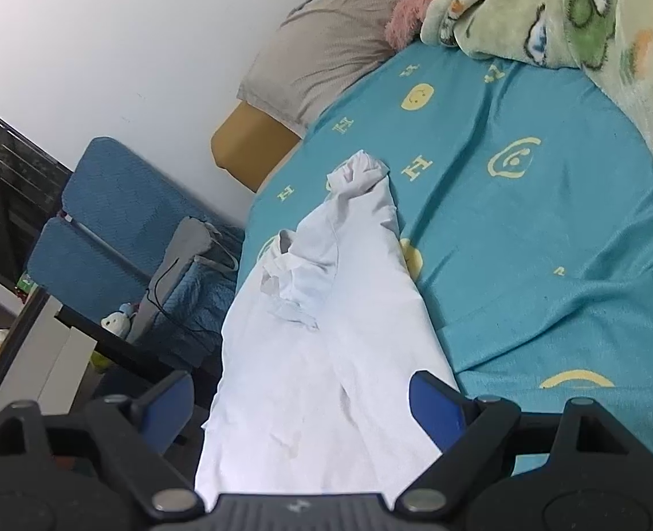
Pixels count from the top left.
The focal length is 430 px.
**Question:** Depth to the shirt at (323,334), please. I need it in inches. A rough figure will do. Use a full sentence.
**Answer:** In camera coordinates, the shirt at (323,334) has a depth of 19 inches.

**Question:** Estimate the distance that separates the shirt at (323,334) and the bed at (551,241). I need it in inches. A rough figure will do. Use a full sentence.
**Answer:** The distance from the shirt at (323,334) to the bed at (551,241) is 10 inches.

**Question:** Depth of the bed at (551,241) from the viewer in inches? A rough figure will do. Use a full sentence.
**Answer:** The bed at (551,241) appears at a camera distance of 14 inches.

